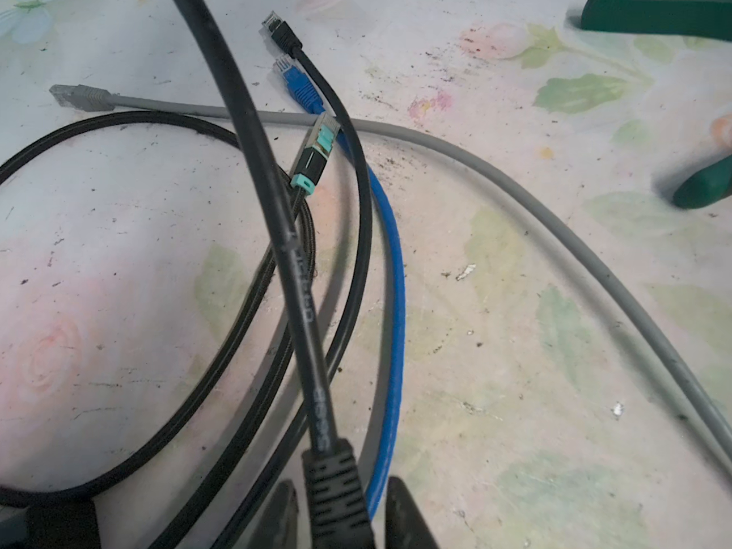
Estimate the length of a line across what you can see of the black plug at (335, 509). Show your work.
Actual size ≈ 1.2 cm
Edge pixels: (309, 515), (366, 503)
Size in pixels = √((366 − 309)² + (515 − 503)²) = 58 px
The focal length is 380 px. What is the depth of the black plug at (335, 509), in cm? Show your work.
Depth = focal length × actual size ÷ size in pixels = 380 × 1.2 ÷ 58 = 7.9 cm
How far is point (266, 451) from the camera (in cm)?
16.4
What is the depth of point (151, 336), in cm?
19.1
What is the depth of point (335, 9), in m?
0.278
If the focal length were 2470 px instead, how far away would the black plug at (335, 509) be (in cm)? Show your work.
Depth = focal length × actual size ÷ size in pixels = 2470 × 1.2 ÷ 58 = 51.1 cm
